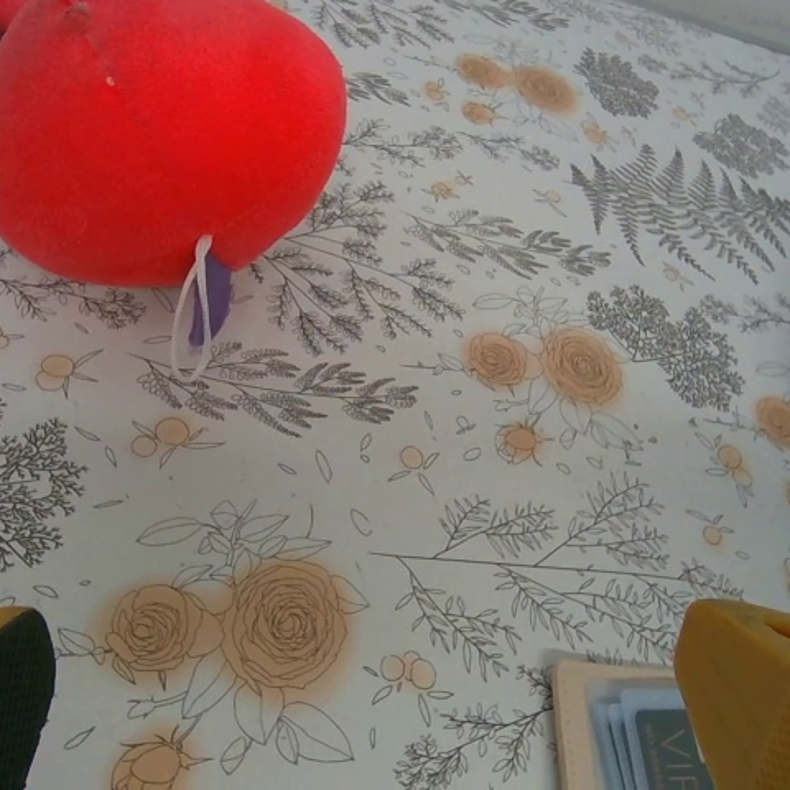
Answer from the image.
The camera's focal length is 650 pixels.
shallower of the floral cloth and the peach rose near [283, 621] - the peach rose
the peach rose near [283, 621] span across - 4.0 cm
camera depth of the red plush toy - 17.9 cm
